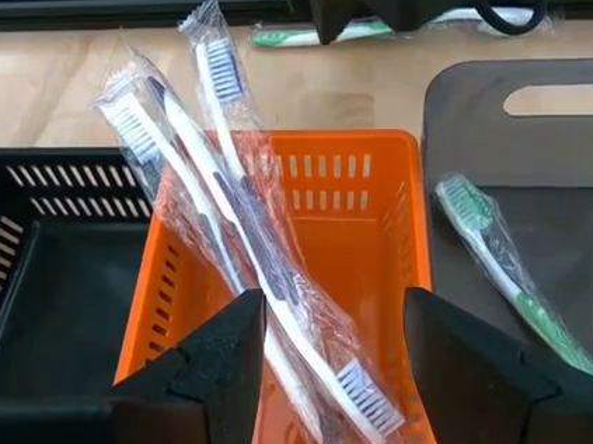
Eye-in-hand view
1. To reach the black bin located at <21, 264>, which way would the orange bin located at <377, 178> need to slide across the image, right or left?
A: left
B: right
A
2. On screen, relative to the orange bin located at <377, 178>, is the black bin located at <21, 264> up or down?
A: down
B: up
A
3. With a forward move of 8 inches, do the fingertips end up short of where they'd be level with the orange bin located at <377, 178>?
A: No
B: Yes
A
